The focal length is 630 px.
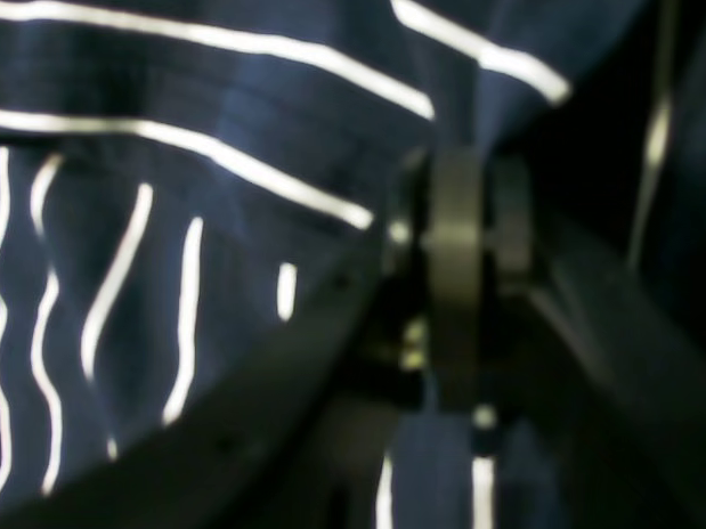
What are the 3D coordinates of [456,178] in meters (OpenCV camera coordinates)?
(0.016, -0.013, 0.093)

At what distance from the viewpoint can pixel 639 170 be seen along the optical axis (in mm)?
98

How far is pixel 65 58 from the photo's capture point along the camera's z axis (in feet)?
0.56

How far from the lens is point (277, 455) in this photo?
0.06 m

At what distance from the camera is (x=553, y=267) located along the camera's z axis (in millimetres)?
81

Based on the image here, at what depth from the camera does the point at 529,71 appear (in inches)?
3.86

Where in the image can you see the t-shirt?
(196, 102)

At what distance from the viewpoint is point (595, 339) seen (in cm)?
6.8

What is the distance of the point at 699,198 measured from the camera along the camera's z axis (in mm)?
95

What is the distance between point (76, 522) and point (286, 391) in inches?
0.81

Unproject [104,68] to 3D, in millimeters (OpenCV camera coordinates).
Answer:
(-61, -49, 168)

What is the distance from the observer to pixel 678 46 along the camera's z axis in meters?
0.09
